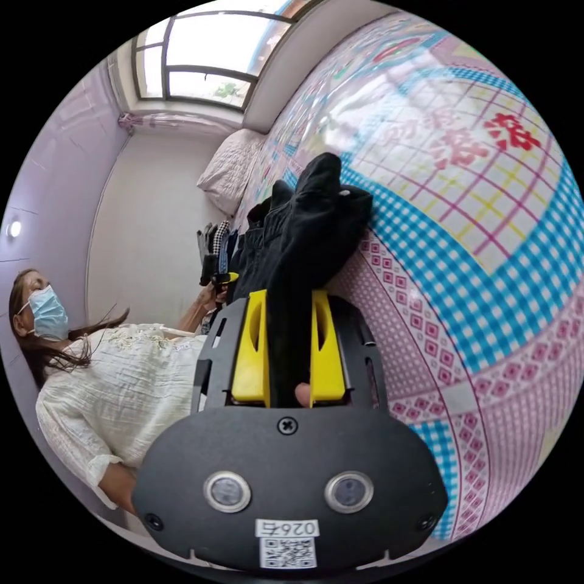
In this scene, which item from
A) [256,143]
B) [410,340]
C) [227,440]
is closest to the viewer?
[227,440]

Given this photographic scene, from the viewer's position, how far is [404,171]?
0.357ft

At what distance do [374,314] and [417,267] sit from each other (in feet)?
0.165

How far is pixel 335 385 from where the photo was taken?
6.4 cm

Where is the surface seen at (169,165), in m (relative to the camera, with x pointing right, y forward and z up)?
(-1.773, 1.680, 1.916)

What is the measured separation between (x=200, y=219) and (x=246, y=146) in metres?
1.188

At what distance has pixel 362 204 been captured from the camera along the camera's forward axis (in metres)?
0.133

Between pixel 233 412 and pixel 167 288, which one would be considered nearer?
pixel 233 412

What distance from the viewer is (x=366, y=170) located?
5.94 inches

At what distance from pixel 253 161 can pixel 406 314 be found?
2469 millimetres

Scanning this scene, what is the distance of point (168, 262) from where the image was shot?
2.145 metres

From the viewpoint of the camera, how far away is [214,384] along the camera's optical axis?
64 mm

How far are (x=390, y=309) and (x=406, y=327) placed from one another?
1.9 cm

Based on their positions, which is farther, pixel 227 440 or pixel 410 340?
pixel 410 340

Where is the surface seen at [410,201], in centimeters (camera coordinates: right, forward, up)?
(9.4, 10.6, 7.7)

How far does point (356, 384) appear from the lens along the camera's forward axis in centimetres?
6.3

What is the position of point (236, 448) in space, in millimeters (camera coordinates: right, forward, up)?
(-16, 38, -44)

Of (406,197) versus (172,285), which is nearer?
(406,197)

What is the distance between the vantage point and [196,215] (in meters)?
2.089

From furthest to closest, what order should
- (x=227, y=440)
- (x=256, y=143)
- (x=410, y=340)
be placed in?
(x=256, y=143)
(x=410, y=340)
(x=227, y=440)

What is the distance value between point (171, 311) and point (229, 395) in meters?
2.998

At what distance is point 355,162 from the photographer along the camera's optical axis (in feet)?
0.548

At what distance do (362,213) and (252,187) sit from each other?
1.483 m
